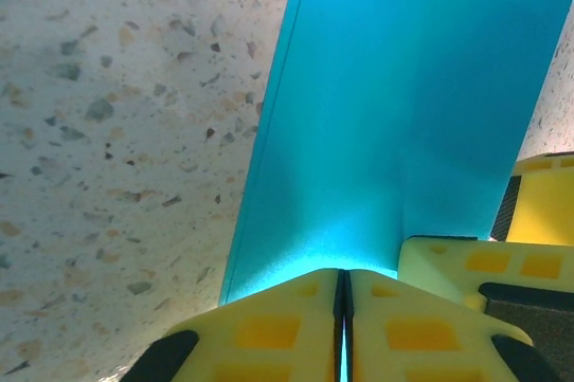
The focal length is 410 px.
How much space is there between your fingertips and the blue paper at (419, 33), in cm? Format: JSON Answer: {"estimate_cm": 6.4}
